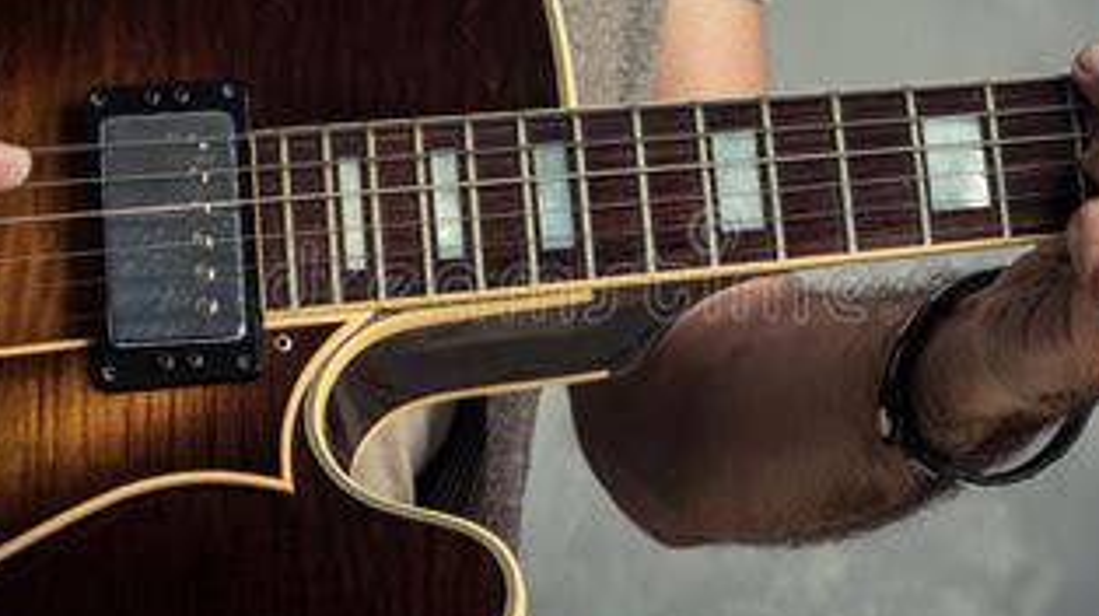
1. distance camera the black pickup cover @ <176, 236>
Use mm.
800 millimeters
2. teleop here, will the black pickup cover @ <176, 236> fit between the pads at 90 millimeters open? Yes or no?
yes
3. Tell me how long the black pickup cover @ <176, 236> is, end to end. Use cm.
8.8 centimeters
